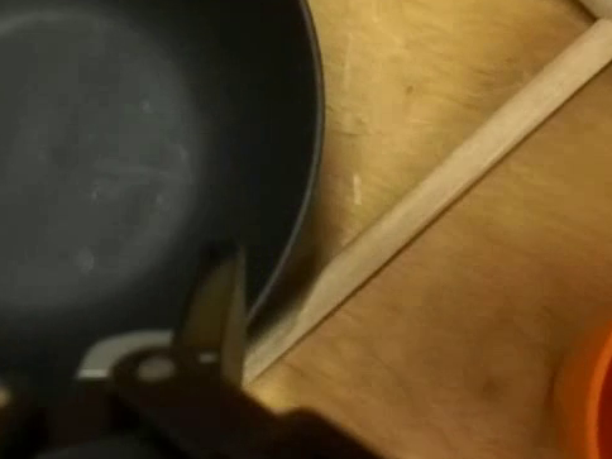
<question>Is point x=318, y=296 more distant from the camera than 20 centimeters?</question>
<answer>Yes</answer>
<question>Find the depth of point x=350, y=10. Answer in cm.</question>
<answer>Roughly 29.8 centimeters from the viewpoint.</answer>
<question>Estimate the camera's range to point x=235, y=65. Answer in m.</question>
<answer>Somewhere near 0.276 meters.</answer>
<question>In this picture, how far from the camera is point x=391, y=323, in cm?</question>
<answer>The depth is 28.7 centimeters.</answer>
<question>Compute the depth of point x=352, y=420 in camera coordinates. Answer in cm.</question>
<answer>Somewhere near 28.5 centimeters.</answer>
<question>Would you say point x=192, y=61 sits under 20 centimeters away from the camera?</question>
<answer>No</answer>
